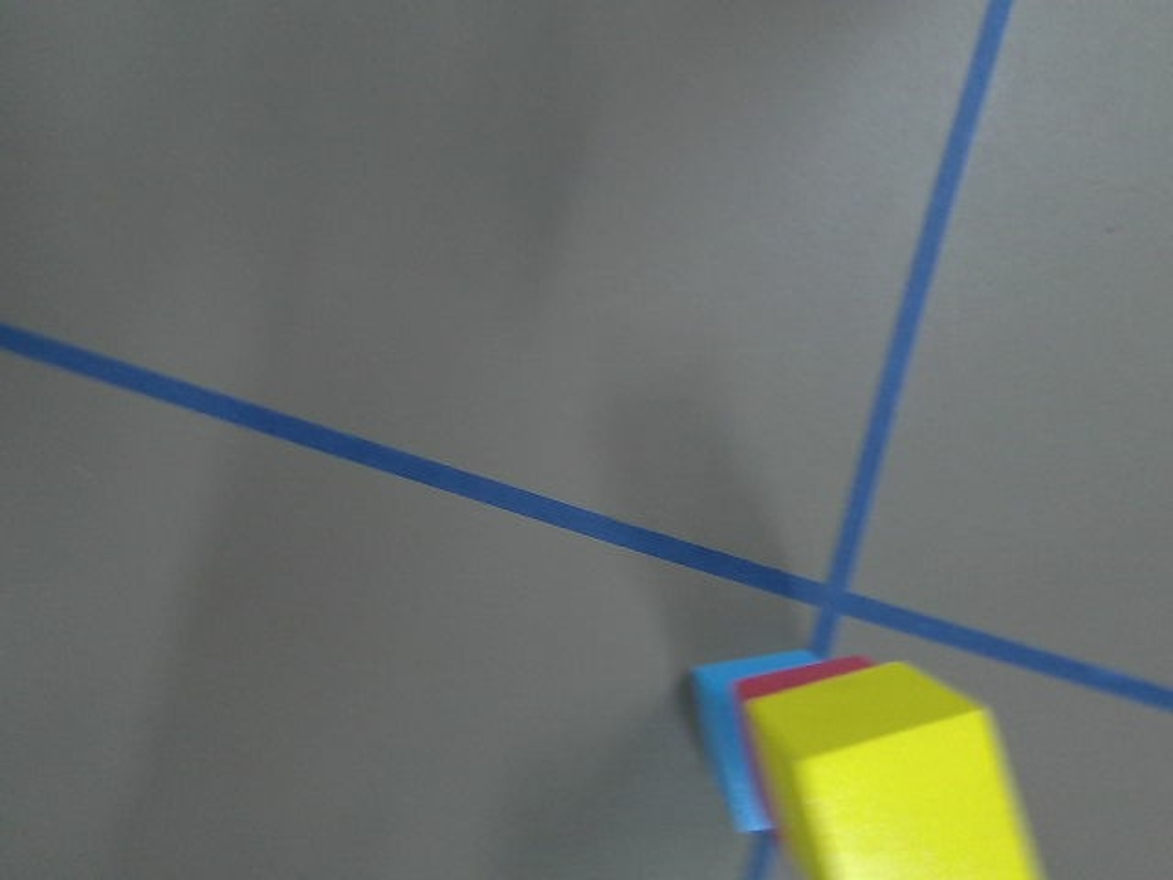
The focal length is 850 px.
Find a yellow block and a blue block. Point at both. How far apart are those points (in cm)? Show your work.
Yellow block: pixel (886, 774), depth: about 22.5 cm
Blue block: pixel (715, 679), depth: about 33.9 cm
Difference across the image: about 2.9 cm
Depth difference = 33.9 - 22.5 = 11.4 cm
Distance = sqrt(difference across the image^2 + depth difference^2) = sqrt(2.9^2 + 11.4^2) = 11.8 cm
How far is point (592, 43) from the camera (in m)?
0.348
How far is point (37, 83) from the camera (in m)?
0.335
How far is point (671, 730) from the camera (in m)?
0.356
